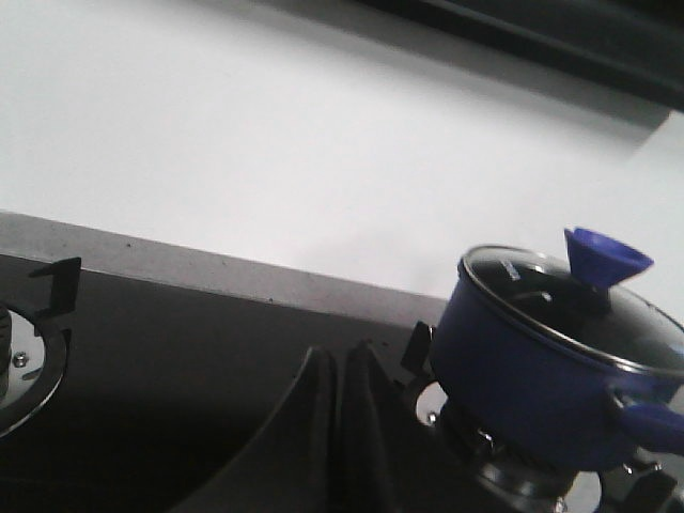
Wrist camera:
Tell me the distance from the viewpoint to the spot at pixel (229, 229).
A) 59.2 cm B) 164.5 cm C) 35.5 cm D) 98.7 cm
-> A
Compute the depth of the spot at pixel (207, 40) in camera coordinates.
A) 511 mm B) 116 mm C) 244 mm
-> A
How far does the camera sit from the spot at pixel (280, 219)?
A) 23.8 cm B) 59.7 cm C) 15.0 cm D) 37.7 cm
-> B
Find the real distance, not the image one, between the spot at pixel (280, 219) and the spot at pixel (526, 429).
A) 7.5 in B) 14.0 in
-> B
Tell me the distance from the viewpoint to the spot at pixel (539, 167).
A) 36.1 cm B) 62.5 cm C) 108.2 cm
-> B
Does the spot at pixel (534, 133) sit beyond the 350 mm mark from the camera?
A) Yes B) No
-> A
